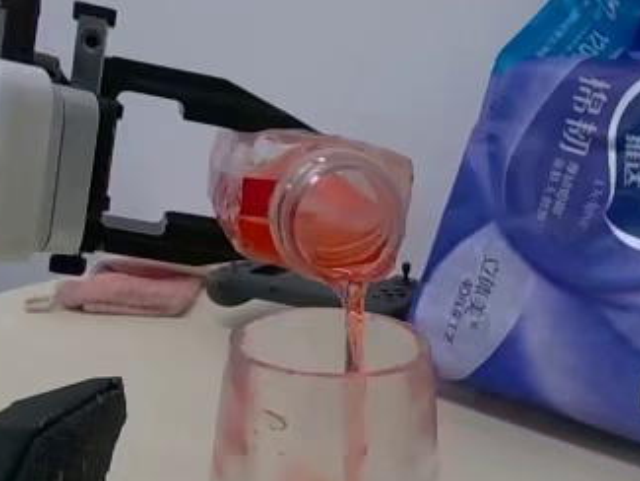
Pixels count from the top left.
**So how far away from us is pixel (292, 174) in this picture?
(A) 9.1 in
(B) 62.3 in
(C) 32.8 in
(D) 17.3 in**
A

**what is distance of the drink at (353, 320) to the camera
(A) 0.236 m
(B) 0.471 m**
A

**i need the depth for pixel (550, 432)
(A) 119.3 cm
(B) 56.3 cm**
B

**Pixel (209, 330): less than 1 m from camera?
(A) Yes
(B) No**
A

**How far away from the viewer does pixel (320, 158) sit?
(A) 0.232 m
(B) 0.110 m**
A

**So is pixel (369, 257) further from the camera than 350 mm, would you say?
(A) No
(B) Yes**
A

